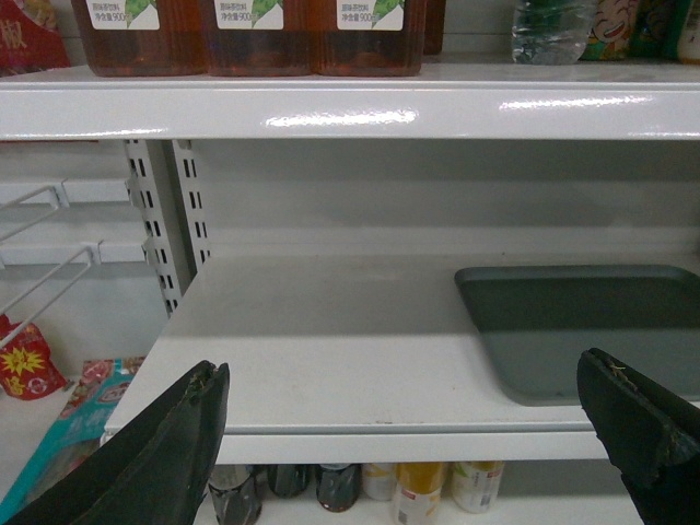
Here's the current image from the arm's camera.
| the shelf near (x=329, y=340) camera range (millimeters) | 508 |
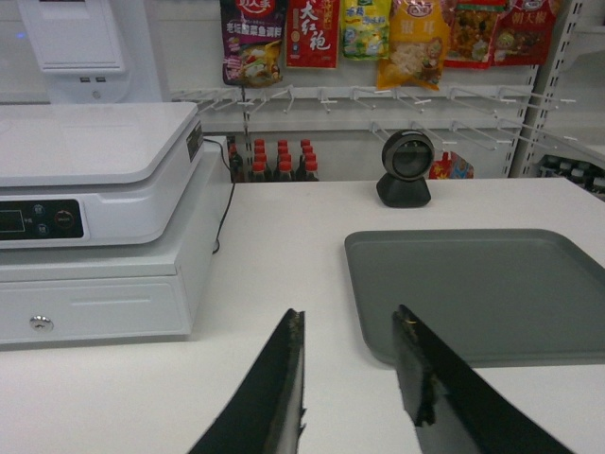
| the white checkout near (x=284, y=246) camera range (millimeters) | 580 |
